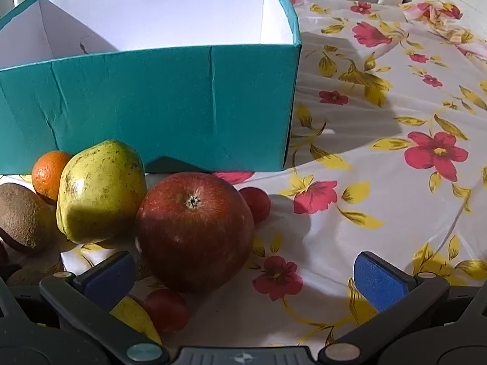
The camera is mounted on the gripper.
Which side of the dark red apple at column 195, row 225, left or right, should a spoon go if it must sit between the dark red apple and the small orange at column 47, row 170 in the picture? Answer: left
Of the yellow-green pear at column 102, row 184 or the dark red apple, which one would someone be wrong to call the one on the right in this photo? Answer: the yellow-green pear
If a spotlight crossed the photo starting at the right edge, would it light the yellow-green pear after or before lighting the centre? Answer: after
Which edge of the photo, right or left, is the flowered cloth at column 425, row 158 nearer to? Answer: right
